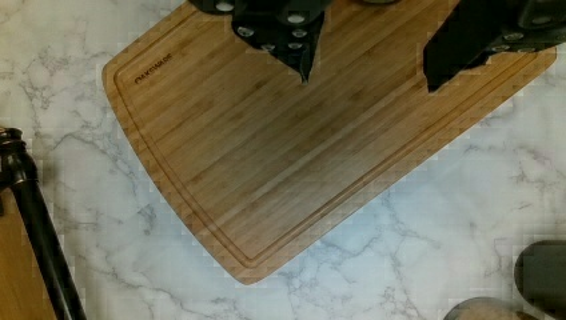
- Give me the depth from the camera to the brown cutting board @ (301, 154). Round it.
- 43 cm.
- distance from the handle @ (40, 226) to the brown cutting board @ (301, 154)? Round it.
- 25 cm.
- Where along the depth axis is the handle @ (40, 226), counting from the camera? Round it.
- 37 cm.
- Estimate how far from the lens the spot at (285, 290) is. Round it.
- 43 cm.
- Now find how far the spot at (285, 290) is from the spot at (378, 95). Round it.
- 23 cm.
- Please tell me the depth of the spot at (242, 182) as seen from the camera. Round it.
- 43 cm.
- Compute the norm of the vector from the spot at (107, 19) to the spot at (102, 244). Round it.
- 26 cm.
